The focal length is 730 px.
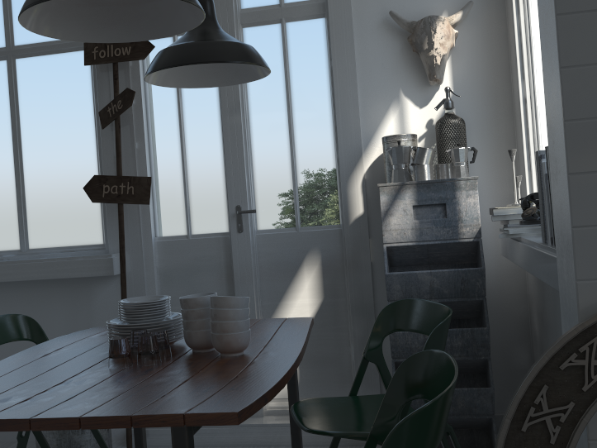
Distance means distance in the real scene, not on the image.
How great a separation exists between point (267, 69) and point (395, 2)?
1.12 m

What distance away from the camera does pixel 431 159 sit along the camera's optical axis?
403 cm

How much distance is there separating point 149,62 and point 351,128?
1419 millimetres

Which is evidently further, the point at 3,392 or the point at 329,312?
the point at 329,312

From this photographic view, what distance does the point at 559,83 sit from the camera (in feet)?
6.82

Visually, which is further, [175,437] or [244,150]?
[244,150]

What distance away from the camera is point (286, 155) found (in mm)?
4635

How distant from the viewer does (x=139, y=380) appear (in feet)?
7.48

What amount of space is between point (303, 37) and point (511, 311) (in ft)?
6.88

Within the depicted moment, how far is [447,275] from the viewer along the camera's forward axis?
147 inches

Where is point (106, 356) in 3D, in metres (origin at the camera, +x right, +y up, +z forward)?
(-0.72, -0.50, 2.72)

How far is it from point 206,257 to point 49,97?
1534 mm

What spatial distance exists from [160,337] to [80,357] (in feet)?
22.6

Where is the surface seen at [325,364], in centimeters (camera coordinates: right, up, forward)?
(17, -88, 462)

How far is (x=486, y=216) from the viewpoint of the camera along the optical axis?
14.4 ft

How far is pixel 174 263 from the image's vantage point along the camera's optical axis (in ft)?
15.6

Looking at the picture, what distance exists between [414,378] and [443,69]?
256cm

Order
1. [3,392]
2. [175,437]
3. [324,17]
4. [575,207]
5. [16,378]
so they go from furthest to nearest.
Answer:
[324,17] → [16,378] → [3,392] → [575,207] → [175,437]

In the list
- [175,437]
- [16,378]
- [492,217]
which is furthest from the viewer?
[492,217]

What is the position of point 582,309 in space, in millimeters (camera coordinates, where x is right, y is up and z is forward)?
(788, -237, 2070)

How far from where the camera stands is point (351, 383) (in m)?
4.59

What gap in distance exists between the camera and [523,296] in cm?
437

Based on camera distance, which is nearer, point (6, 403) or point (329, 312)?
point (6, 403)
